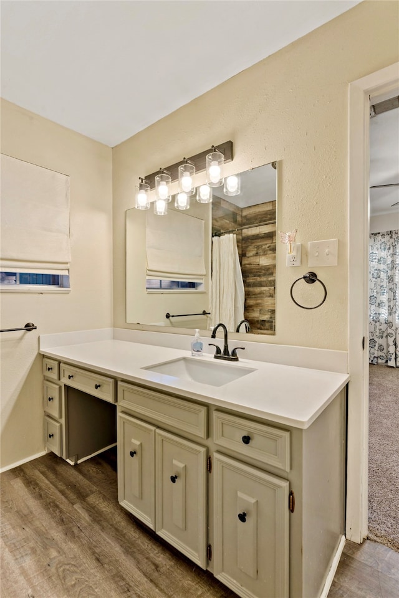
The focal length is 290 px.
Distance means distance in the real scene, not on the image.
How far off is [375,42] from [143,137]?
5.23ft

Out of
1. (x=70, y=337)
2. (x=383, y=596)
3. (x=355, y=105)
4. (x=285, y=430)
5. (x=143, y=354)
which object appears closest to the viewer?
(x=285, y=430)

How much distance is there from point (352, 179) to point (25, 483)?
2.52 meters

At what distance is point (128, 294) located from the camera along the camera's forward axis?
2.44 m

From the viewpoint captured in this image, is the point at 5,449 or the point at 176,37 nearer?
the point at 176,37

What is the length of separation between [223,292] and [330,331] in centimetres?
66

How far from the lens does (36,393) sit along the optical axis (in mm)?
2121

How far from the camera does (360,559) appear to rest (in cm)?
129

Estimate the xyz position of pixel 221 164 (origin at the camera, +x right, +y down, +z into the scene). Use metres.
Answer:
(0.13, -0.82, 1.78)

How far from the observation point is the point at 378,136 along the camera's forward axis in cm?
245

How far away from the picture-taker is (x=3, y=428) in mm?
1958

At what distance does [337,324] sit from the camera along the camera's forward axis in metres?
1.41

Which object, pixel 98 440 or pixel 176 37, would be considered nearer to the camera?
pixel 176 37

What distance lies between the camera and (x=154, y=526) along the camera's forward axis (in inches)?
52.7

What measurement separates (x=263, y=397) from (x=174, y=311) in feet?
3.81

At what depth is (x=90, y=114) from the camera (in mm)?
2102

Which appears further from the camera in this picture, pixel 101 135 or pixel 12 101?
pixel 101 135

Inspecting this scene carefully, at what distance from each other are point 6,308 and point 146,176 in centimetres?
137

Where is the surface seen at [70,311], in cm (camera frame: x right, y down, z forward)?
(-101, 10, 230)

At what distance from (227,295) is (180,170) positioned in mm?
887

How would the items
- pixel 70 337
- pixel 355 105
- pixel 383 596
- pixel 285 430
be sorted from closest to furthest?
pixel 285 430 → pixel 383 596 → pixel 355 105 → pixel 70 337

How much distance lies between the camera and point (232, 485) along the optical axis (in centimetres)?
107

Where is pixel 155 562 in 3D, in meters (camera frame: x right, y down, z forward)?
(-0.19, 1.15, 1.27)
